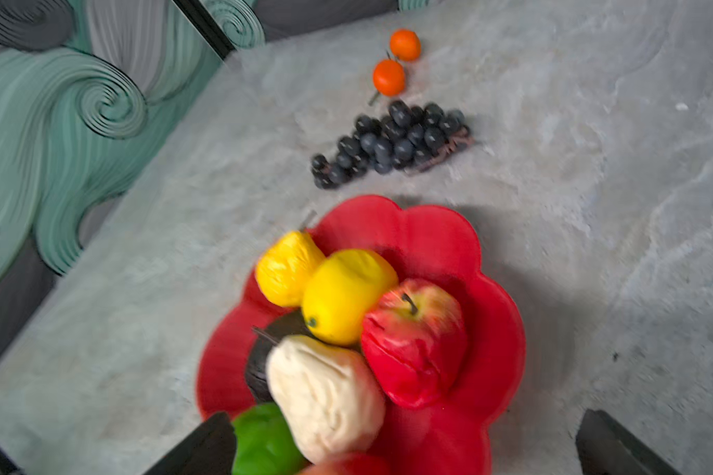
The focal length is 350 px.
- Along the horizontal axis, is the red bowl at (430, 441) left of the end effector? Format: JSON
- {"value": false}
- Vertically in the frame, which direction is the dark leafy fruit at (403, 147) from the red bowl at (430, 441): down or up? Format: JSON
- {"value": "up"}
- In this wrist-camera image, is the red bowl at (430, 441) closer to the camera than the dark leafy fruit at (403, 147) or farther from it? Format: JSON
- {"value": "closer"}
